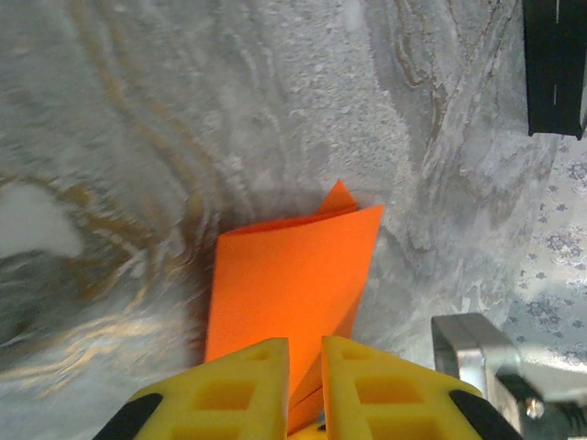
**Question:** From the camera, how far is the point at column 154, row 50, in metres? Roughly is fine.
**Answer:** 0.09 metres.

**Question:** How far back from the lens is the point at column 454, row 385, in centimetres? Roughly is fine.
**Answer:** 6 centimetres.

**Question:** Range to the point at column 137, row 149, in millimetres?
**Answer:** 92 millimetres.

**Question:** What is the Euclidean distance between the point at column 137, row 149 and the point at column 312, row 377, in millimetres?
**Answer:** 133 millimetres.

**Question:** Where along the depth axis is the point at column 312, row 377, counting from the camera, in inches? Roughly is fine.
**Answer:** 7 inches.

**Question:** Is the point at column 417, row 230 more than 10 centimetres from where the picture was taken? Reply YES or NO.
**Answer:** YES.

